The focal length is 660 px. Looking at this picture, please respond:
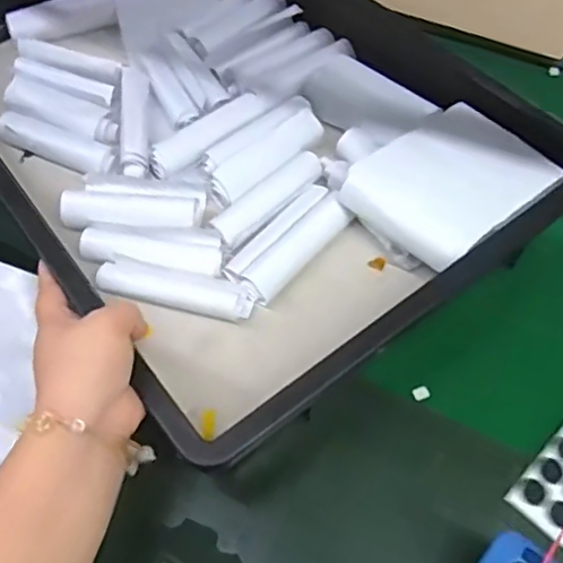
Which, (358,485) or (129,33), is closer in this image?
(358,485)

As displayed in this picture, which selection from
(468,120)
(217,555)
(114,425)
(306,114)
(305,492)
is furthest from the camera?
(306,114)

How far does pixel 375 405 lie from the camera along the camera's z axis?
1.630ft

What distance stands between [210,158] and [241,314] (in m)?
0.158

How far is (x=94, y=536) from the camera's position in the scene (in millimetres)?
355

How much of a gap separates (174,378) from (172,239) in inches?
4.61

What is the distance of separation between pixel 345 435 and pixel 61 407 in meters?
0.217

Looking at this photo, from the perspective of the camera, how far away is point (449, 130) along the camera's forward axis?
1.725 ft

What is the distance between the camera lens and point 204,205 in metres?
0.570

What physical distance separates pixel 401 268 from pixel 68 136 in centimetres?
31.9

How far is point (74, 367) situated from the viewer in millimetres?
374

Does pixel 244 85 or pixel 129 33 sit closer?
pixel 244 85

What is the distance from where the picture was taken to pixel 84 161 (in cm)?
58.0

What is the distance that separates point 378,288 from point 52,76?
0.396 m

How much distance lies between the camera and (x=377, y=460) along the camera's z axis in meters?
0.490

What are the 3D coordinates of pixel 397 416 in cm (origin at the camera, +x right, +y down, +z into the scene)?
(8.6, 10.1, 49.6)

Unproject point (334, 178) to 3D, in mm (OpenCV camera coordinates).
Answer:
(44, -88, 563)

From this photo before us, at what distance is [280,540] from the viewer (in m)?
0.446

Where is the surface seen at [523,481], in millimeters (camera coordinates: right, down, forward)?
(160, 132, 442)

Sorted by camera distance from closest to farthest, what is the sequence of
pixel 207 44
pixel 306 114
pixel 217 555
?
pixel 217 555, pixel 306 114, pixel 207 44

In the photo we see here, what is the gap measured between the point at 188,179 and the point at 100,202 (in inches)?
3.28

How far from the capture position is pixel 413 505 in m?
0.480
